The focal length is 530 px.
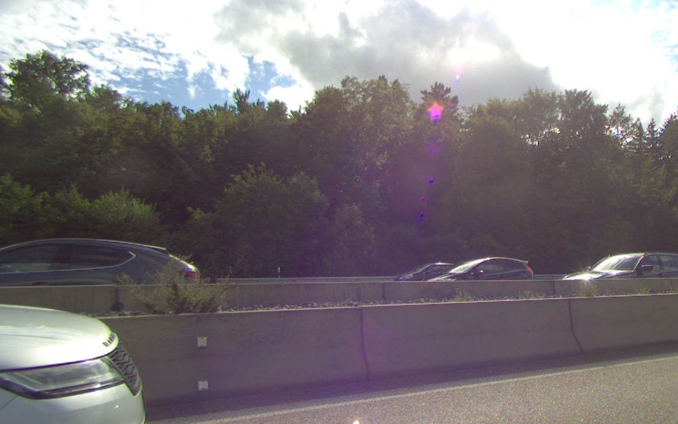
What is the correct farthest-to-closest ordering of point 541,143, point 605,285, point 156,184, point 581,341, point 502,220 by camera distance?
point 541,143 > point 502,220 > point 156,184 > point 605,285 > point 581,341

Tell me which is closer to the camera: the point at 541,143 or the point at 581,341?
the point at 581,341

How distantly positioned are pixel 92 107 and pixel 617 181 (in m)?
51.3

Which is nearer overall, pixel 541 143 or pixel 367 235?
pixel 367 235

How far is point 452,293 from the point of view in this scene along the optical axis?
7746 millimetres

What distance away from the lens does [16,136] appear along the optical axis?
40.7 metres

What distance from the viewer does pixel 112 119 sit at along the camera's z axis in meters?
45.9

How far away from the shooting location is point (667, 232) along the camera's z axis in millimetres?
61670

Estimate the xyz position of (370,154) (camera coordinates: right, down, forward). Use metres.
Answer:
(3.25, -5.35, 52.19)

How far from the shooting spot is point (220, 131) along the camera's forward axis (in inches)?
1832

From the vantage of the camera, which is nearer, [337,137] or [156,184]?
[156,184]

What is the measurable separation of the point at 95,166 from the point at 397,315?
128 feet

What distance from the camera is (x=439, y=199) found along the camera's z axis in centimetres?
4702

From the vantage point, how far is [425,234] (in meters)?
39.9

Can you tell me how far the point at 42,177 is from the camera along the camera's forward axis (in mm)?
38006

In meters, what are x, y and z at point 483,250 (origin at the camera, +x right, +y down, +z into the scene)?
(11.66, 2.97, 41.41)

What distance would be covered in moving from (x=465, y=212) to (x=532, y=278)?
43219mm

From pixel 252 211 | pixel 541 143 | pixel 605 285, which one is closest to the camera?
pixel 605 285

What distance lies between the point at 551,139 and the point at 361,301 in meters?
53.5

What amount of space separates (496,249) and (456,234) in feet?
11.4

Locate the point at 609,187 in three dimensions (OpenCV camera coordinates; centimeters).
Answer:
(2951, -274, 5475)

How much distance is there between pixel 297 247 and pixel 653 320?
95.3ft

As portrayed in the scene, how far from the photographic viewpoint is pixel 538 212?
5079 cm
